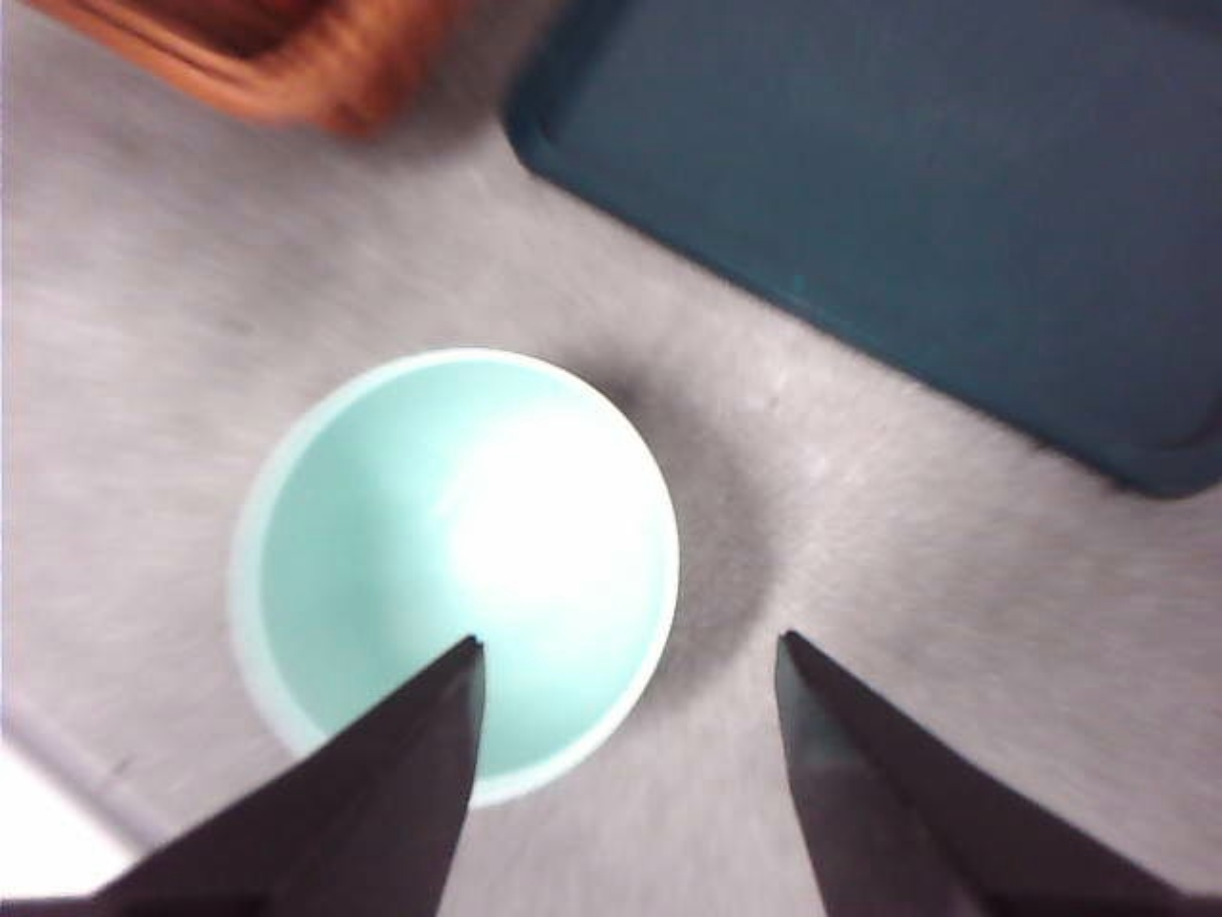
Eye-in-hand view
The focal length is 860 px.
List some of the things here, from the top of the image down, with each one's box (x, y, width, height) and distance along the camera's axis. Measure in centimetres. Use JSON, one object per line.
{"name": "dark blue tray", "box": [508, 0, 714, 495], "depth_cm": 27.9}
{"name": "mint green cup", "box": [229, 350, 451, 456], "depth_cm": 28.0}

